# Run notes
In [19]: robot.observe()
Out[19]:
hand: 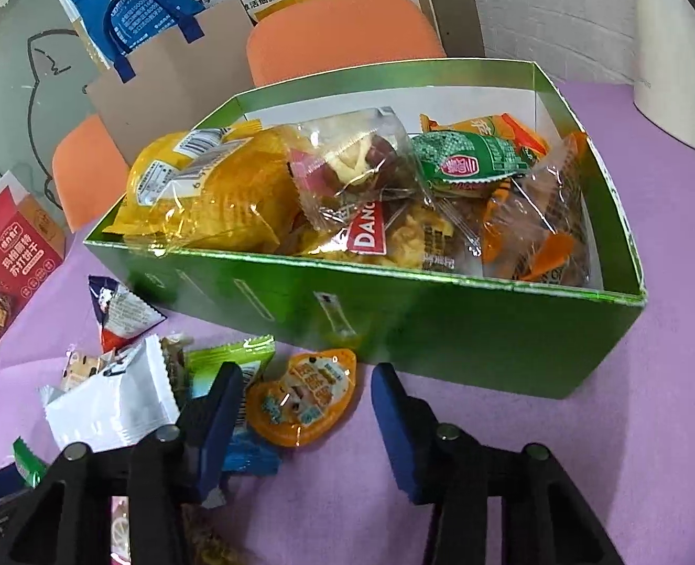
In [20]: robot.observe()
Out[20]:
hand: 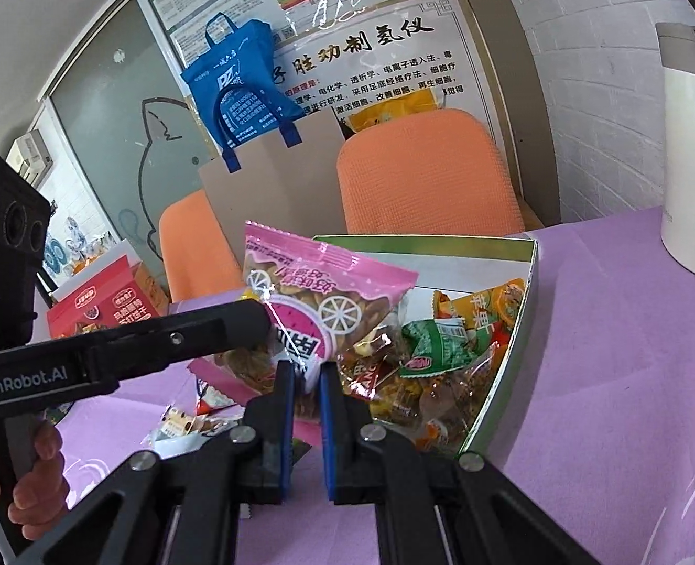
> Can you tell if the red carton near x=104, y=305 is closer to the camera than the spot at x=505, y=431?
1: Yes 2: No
2
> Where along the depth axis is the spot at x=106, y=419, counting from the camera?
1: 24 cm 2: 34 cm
2
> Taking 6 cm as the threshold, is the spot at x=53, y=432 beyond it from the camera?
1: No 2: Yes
2
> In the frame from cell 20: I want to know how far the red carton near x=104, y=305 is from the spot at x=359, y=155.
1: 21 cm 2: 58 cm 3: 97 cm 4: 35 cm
2
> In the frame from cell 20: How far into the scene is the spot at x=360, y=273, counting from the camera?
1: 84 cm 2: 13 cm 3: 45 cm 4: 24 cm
2
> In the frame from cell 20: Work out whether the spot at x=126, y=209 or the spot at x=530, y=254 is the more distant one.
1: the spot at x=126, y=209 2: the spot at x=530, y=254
1
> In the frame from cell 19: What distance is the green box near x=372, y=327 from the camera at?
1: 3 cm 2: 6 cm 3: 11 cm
3
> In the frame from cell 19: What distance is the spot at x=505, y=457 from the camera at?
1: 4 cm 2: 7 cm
2
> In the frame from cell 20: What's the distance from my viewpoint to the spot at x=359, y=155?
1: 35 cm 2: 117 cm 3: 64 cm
3
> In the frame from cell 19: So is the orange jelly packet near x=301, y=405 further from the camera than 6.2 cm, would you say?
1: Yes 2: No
1
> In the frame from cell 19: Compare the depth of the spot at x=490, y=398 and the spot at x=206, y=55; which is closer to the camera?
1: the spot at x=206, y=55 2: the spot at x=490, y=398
2
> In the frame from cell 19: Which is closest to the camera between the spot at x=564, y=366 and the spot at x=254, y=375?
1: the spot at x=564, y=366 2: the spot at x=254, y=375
1
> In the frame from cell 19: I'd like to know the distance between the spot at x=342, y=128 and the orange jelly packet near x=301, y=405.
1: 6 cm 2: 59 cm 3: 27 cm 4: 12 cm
4
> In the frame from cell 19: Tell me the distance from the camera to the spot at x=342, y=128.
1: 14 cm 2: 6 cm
1
